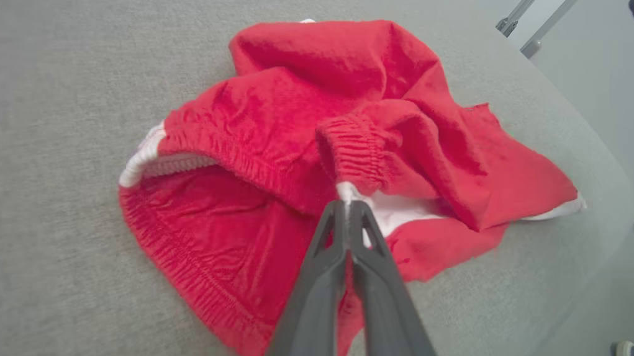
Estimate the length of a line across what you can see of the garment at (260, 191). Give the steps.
True size: about 19.3 cm
Edges: (142, 248), (452, 100)
Size in the image = sqrt((452 - 142)^2 + (248 - 100)^2) = 344 px
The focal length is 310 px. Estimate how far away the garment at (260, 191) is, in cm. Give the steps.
Distance from the camera = focal length * true size / size in the image = 310 * 19.3 / 344 = 17.4 cm
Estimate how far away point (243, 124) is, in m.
0.158
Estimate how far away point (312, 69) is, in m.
0.187
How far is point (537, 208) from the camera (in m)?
0.254
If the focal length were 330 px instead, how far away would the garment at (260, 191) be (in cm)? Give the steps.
Distance from the camera = focal length * true size / size in the image = 330 * 19.3 / 344 = 18.5 cm
